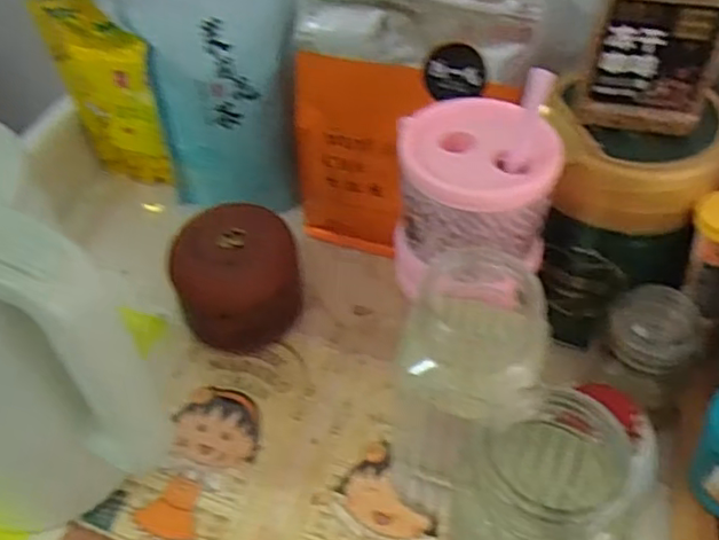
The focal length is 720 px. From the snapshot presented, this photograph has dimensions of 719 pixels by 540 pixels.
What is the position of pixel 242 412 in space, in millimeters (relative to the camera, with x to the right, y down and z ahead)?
(-90, 108, 544)

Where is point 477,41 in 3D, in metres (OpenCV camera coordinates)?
(0.081, -0.157, 0.492)

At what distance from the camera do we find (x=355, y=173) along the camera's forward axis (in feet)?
1.936

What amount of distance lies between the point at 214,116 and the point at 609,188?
0.311 metres

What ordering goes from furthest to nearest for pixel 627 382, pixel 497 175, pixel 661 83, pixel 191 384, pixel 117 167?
pixel 117 167
pixel 191 384
pixel 627 382
pixel 661 83
pixel 497 175

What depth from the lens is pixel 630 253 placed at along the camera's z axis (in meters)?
0.492

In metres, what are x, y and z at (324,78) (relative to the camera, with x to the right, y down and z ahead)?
(-0.027, -0.147, 0.547)

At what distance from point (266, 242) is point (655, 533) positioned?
332 millimetres

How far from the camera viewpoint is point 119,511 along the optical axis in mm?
497

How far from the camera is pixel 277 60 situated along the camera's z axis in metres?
0.569

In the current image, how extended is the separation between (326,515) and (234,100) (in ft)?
1.069

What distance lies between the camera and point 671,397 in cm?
52.1

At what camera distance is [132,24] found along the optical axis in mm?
533

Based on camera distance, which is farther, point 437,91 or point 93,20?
point 93,20

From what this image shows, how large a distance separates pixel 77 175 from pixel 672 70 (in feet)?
1.761

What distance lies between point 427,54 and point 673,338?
25.4 centimetres

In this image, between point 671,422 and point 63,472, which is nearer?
point 63,472

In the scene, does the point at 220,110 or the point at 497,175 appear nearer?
the point at 497,175

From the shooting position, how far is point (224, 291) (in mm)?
518

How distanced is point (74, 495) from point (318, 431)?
174 mm

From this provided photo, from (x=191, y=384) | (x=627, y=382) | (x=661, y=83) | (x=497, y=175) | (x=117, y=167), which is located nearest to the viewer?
(x=497, y=175)

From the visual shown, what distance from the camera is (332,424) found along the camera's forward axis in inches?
21.15

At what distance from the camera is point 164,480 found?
51.1 centimetres
